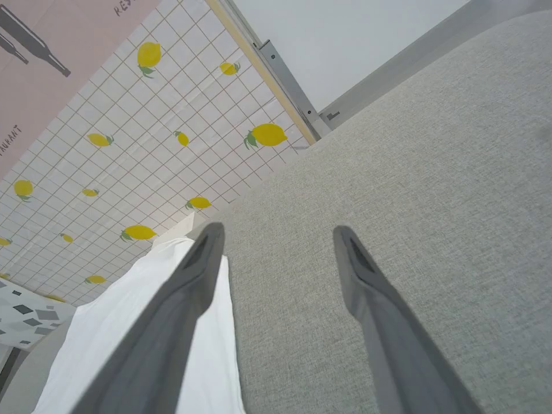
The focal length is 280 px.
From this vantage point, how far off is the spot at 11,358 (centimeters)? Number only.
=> 158.3
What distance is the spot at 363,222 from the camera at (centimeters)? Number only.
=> 23.2
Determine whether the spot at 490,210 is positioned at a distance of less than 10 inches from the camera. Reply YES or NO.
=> YES
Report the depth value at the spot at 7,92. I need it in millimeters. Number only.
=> 680
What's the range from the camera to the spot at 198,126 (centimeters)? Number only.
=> 80.6
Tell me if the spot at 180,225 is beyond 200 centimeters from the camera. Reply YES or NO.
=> NO
